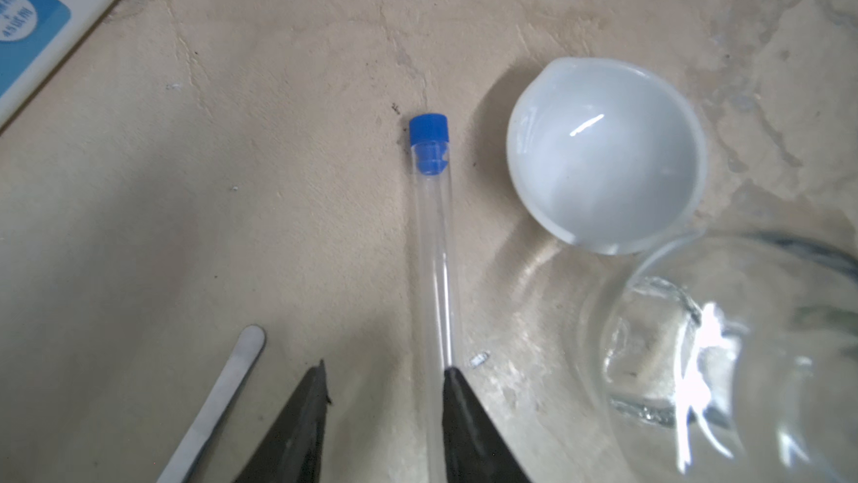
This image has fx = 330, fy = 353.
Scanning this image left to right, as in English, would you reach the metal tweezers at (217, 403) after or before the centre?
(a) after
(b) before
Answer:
b
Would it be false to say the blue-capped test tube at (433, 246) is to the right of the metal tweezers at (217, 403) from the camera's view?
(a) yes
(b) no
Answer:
b
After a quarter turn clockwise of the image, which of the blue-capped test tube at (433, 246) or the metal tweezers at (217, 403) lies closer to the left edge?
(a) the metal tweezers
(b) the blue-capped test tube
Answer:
a
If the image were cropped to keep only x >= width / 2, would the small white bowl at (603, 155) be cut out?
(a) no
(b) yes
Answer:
a
